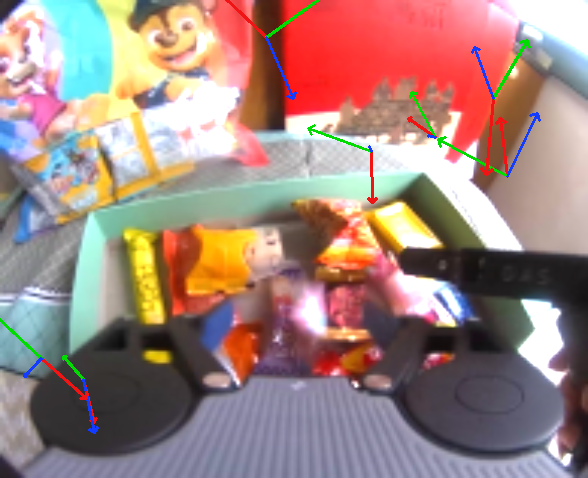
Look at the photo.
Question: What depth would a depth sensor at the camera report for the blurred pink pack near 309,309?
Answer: 0.221 metres.

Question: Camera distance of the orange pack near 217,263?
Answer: 0.210 metres.

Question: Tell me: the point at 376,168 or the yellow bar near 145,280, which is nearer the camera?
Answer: The yellow bar near 145,280.

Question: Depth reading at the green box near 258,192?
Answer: 0.258 metres.

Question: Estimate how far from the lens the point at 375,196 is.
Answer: 0.320 metres.

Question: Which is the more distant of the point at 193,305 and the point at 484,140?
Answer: The point at 484,140.

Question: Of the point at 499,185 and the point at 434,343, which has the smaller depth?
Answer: The point at 434,343.

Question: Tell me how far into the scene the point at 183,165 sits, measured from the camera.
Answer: 0.309 metres.

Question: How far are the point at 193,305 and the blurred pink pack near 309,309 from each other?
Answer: 0.095 metres.

